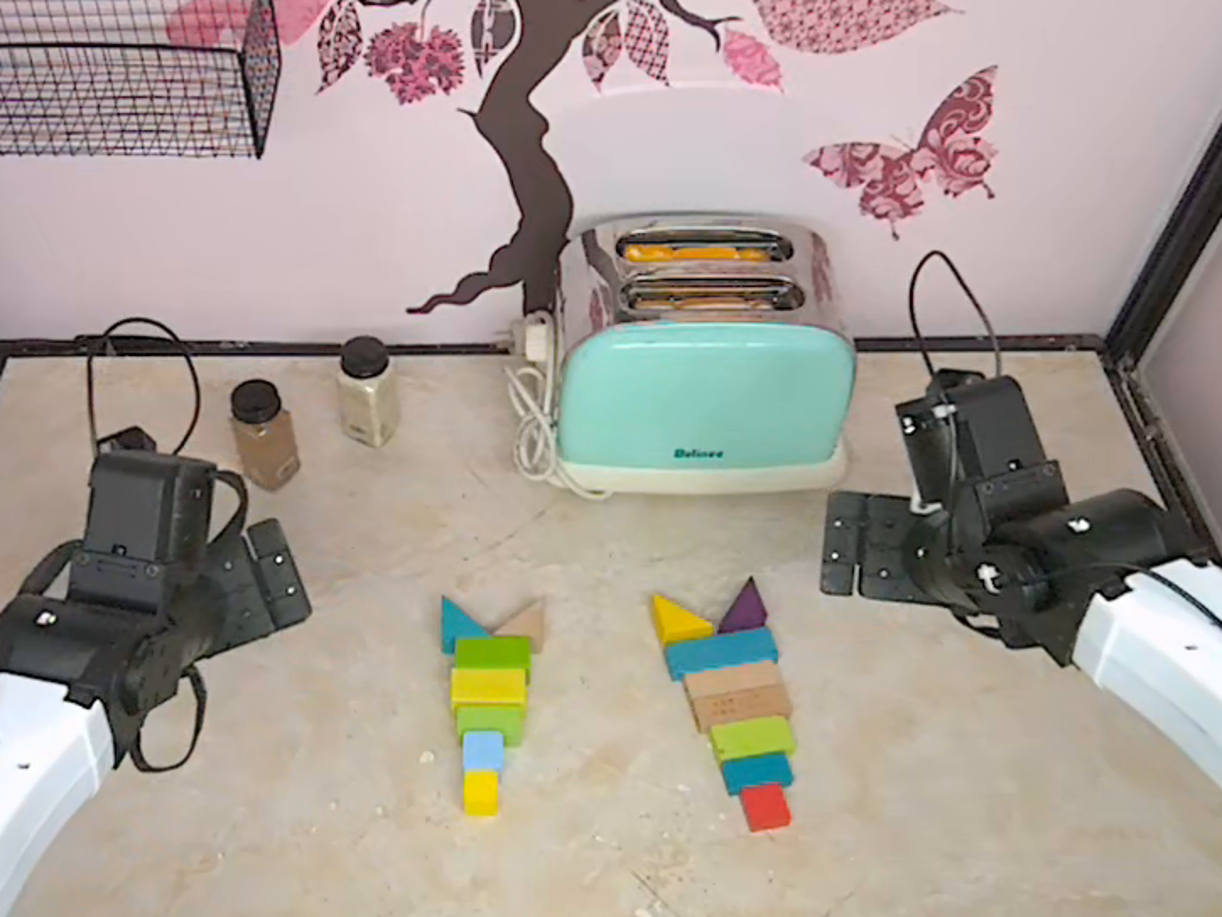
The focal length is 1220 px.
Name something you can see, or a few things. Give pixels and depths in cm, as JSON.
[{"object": "yellow rectangular block", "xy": [468, 689], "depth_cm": 96.9}, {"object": "purple triangular block", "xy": [745, 613], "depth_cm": 101.1}, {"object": "yellow triangular block", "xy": [669, 622], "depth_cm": 100.8}, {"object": "natural wood plank block", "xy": [714, 699], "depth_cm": 97.5}, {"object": "long teal block", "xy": [758, 647], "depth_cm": 101.6}, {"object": "green block", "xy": [475, 656], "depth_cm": 101.7}]
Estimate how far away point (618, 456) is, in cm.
108.5
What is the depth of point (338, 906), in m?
0.89
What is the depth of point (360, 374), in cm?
110.0
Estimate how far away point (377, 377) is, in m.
1.10
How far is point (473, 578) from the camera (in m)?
1.07
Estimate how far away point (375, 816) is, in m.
0.93
